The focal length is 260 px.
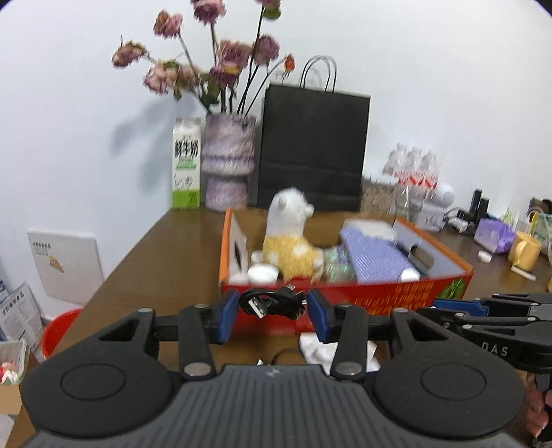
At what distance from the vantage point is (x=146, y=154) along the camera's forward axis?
0.68 m

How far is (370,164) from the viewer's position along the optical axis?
2.383ft

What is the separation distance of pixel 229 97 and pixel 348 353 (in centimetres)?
57.6

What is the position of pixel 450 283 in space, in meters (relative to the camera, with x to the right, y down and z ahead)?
(0.222, 0.067, 0.266)

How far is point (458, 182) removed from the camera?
2.480ft

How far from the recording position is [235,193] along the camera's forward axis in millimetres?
631

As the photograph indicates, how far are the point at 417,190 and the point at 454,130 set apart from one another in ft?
0.99

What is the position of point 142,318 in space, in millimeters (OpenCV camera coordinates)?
(-49, 33, 84)

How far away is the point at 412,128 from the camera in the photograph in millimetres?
683

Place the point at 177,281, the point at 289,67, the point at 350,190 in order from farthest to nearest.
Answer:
the point at 350,190, the point at 289,67, the point at 177,281

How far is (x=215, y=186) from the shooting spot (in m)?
0.62

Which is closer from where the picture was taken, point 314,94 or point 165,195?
point 314,94

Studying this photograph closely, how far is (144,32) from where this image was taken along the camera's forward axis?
1.742 feet

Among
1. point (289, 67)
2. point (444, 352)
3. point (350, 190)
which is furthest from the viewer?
point (350, 190)

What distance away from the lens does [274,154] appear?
1.964ft

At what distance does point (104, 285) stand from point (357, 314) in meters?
0.35

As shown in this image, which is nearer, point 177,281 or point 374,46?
point 177,281

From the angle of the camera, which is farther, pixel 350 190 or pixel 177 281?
pixel 350 190

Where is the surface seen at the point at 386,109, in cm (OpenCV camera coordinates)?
(33.9, -36.6, 66.2)

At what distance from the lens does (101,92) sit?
590mm

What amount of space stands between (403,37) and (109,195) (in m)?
1.08

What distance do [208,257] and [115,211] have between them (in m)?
0.54

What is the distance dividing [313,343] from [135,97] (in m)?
0.78
